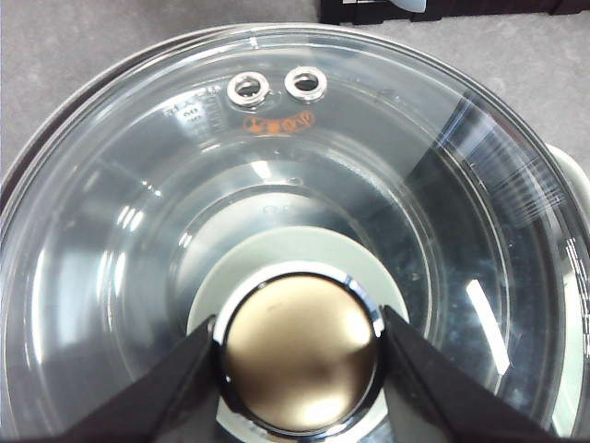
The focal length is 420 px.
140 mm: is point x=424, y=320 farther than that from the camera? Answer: Yes.
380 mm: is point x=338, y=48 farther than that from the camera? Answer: No.
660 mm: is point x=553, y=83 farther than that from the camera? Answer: No.
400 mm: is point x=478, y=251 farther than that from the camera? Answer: No.
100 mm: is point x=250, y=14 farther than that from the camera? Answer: Yes.
